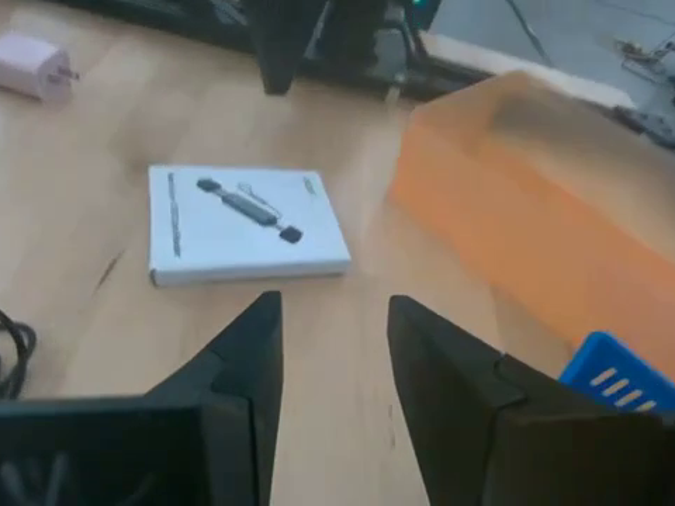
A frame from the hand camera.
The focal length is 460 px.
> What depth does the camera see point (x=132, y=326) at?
About 22.7 cm from the camera.
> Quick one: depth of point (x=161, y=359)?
I'd estimate 22.1 cm.
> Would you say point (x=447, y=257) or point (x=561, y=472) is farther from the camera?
Point (x=447, y=257) sits farther back.
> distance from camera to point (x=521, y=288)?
About 31.4 cm from the camera.
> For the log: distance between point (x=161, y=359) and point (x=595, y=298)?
Best guess: 24.9 cm.
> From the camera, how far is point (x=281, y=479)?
Roughly 20.2 cm.
